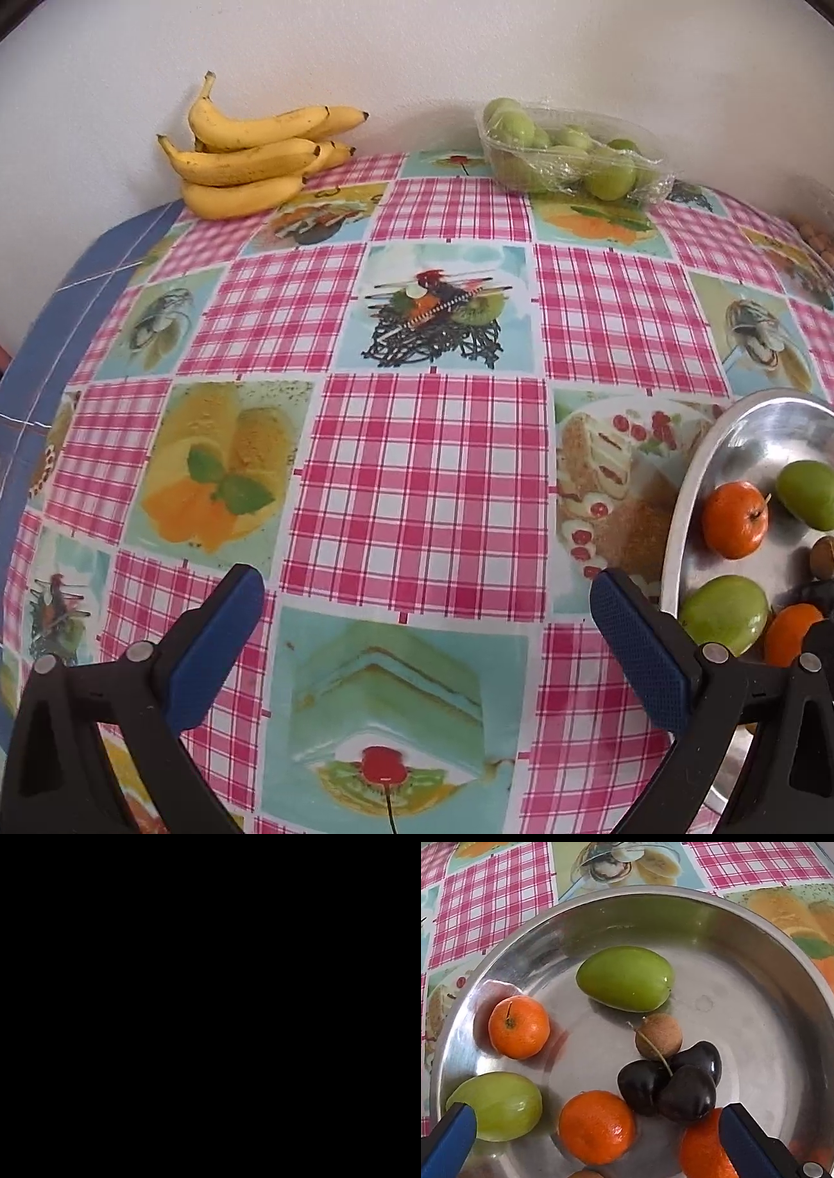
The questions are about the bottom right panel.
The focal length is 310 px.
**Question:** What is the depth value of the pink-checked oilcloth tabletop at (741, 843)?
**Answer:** about 9.1 inches

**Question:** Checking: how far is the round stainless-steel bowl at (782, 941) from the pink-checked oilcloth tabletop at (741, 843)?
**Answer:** about 5.3 inches

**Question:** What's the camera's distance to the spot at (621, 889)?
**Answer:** about 7.1 inches

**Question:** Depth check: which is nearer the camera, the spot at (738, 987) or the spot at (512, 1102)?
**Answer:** the spot at (512, 1102)

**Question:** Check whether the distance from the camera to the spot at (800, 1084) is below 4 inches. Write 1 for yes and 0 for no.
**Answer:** 0

